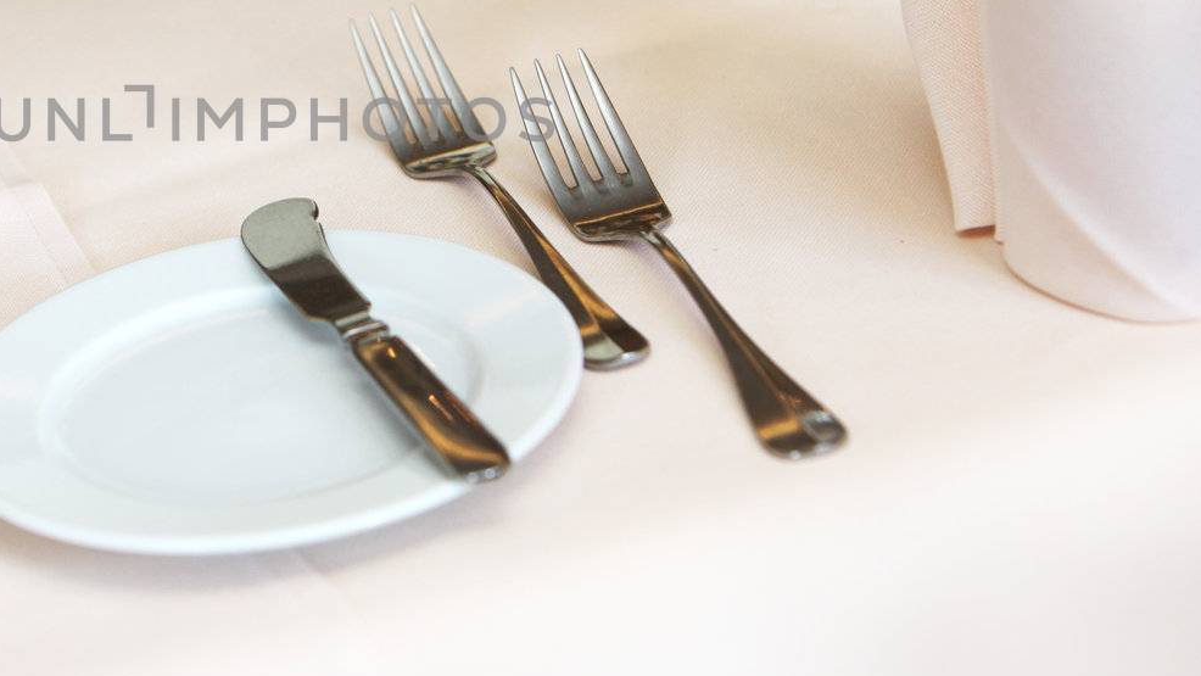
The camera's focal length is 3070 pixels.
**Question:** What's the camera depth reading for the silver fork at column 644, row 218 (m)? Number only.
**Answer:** 0.85

